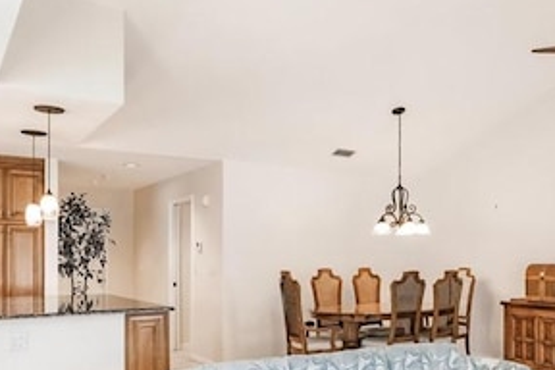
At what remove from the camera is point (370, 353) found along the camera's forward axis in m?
3.44

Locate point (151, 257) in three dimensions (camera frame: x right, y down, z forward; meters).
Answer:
(-1.87, 1.14, 9.47)

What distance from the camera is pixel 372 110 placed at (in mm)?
6466

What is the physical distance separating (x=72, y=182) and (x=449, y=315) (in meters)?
5.85

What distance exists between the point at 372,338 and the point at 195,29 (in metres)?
3.35

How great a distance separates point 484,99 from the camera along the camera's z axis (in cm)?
647

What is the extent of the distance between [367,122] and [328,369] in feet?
12.9

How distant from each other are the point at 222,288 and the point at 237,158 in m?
1.52

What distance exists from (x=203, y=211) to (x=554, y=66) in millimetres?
4441

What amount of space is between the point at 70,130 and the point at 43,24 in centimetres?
130

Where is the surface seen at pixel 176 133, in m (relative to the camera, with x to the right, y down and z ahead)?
(-1.00, -0.49, 6.56)

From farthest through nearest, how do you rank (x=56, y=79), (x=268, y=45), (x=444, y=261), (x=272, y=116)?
(x=444, y=261), (x=272, y=116), (x=268, y=45), (x=56, y=79)

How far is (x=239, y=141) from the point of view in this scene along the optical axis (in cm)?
686

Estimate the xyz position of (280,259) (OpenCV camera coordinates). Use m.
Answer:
(0.06, 0.93, 7.43)

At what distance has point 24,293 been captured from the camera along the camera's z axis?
6868 mm

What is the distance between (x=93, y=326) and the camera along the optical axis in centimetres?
438

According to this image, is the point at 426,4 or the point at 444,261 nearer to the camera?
the point at 426,4

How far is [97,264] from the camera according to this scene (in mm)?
9681

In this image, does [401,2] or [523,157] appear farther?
[523,157]

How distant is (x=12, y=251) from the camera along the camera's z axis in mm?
6849

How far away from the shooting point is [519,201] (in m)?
6.76

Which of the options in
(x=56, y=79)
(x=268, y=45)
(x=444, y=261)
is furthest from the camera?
(x=444, y=261)

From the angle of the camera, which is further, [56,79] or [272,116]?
[272,116]
